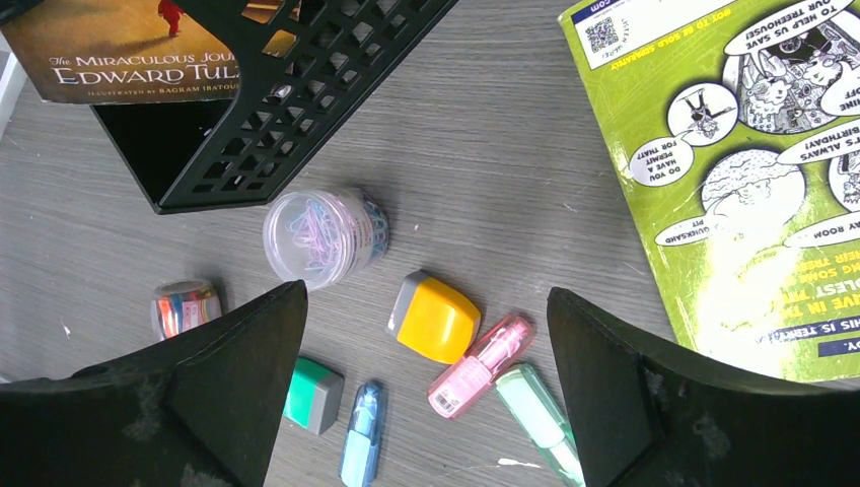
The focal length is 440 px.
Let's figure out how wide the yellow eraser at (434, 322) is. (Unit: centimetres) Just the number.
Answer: 5.3
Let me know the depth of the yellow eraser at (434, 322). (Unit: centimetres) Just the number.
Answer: 26.4
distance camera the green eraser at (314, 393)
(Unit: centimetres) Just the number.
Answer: 31.3
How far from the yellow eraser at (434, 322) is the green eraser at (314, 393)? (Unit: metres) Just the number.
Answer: 0.115
